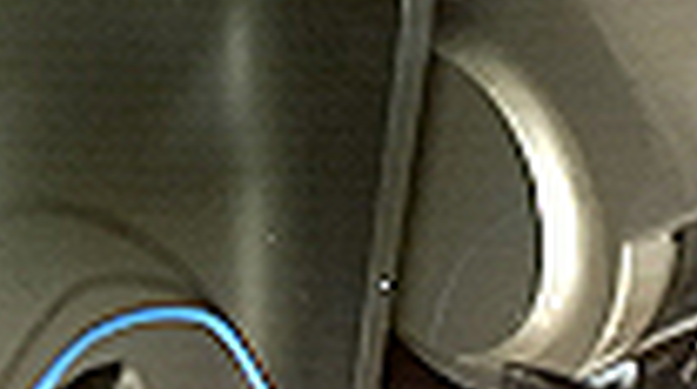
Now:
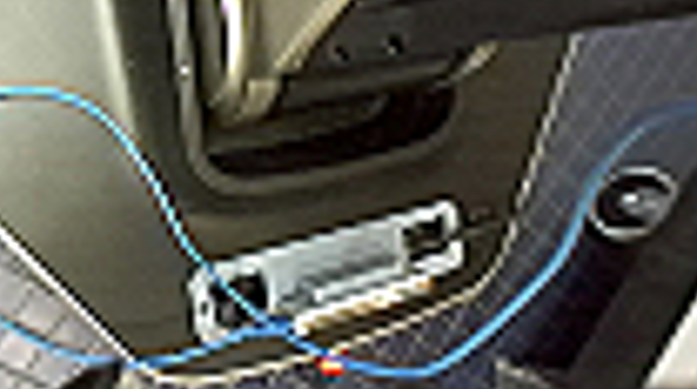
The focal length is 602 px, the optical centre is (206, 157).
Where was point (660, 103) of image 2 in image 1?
out of view
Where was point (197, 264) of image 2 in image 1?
out of view
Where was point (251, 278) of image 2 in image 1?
out of view
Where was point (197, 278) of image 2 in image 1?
out of view
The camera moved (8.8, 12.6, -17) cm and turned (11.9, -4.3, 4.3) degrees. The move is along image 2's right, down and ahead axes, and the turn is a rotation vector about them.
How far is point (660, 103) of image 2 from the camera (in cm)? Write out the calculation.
Match in image 1: out of view, so can't triangulate
Depth by eye ~ 103.6 cm
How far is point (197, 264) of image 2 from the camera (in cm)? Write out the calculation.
Match in image 1: out of view, so can't triangulate
Depth by eye ~ 39.7 cm
